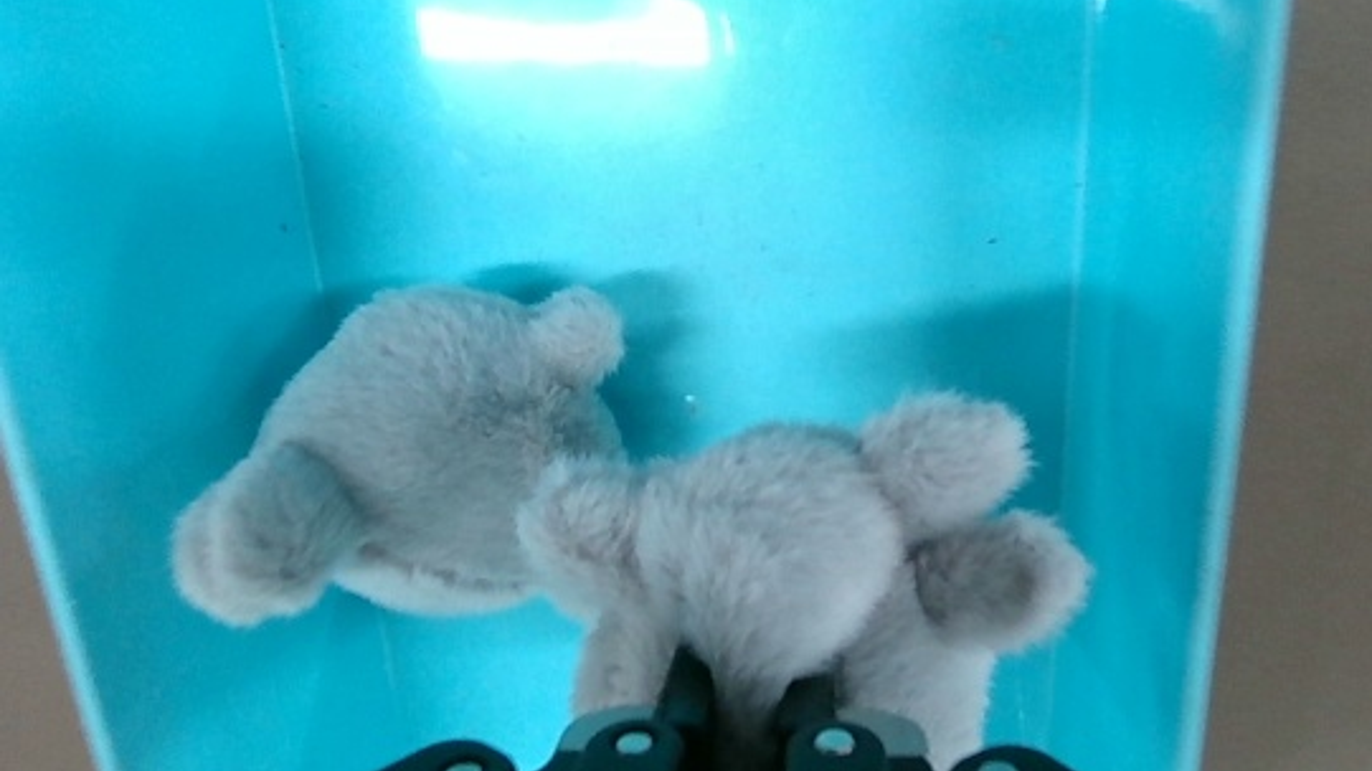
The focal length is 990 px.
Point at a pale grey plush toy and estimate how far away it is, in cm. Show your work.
Position in the image: (386, 475)
Edges: (238, 462), (618, 440)
Apparent size = sqrt((618 - 238)^2 + (462 - 440)^2) = 381 px
Physical size: about 8.7 cm
Depth = focal length * physical size / apparent size = 990 * 8.7 / 381 = 22.6 cm
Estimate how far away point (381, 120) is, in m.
0.270
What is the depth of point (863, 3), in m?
0.255
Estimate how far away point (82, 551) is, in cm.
21.1
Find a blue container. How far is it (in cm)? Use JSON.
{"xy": [843, 39], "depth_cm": 25.8}
